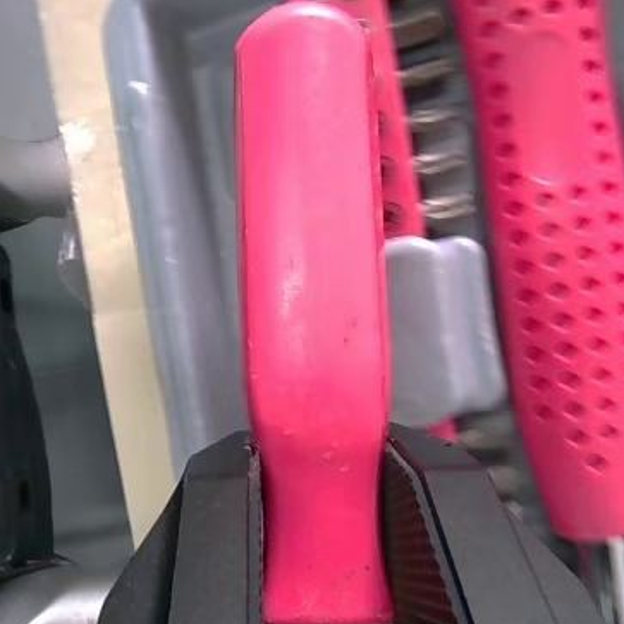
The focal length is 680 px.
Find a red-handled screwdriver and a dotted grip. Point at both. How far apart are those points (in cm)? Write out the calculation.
Red-handled screwdriver: at (308, 315), depth ≈ 8.9 cm
Dotted grip: at (557, 279), depth ≈ 11.0 cm
Gap in the image plane ≈ 4.4 cm
Depth gap = 11.0 - 8.9 = 2.1 cm
Distance = √(gap in the image plane² + depth gap²) = √(4.4² + 2.1²) = 4.9 cm
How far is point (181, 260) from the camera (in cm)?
13.1
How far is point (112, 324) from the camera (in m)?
0.162
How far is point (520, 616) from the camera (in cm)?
6.1
